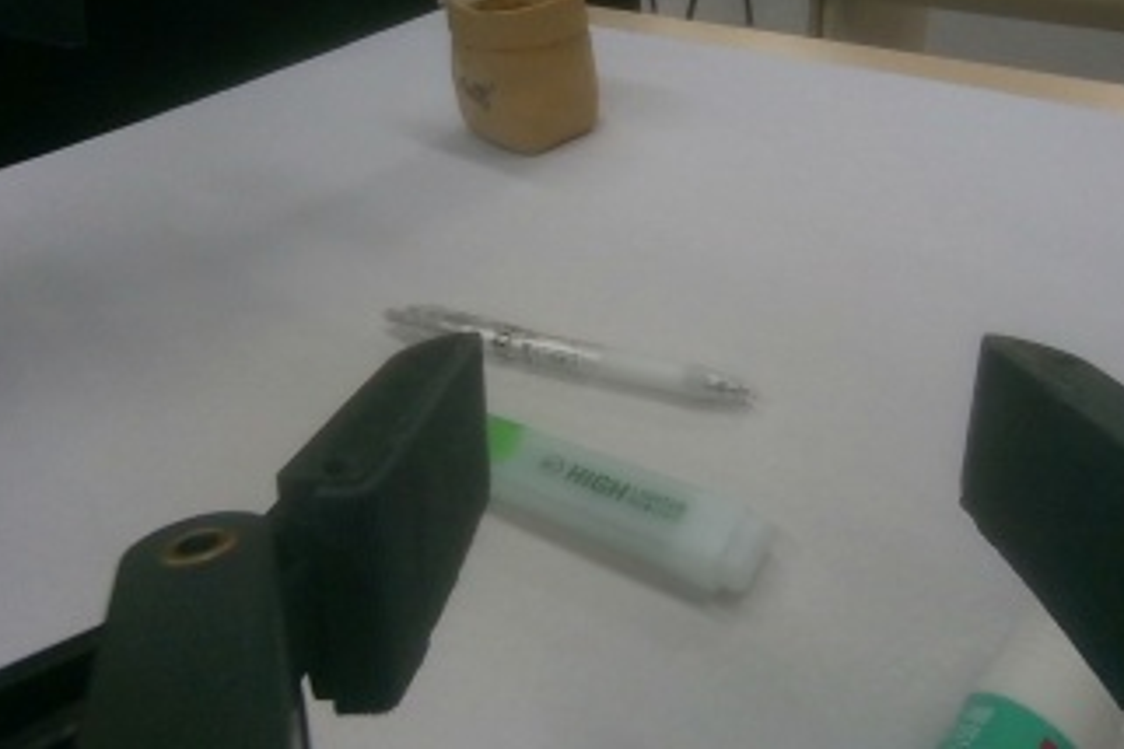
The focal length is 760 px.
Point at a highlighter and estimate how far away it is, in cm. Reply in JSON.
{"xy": [656, 519], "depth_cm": 20.2}
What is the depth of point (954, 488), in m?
0.219
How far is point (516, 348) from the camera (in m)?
0.274
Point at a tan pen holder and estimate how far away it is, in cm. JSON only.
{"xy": [519, 36], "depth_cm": 37.4}
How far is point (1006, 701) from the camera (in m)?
0.145
